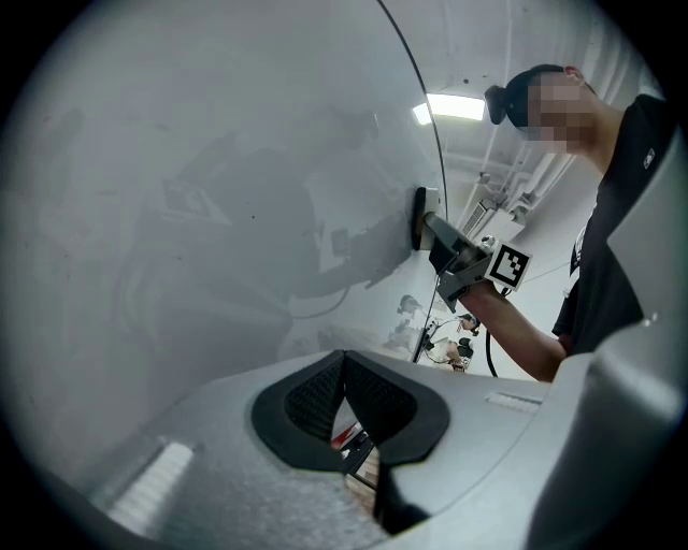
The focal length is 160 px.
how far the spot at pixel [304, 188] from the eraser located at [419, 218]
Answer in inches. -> 9.0 in
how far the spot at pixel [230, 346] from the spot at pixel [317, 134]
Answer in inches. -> 5.9 in
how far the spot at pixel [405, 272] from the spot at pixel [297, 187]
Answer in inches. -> 10.3 in
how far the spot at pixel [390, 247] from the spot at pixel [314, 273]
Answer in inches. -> 5.4 in
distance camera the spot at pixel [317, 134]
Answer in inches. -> 3.7 in
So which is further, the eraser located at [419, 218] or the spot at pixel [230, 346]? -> the eraser located at [419, 218]
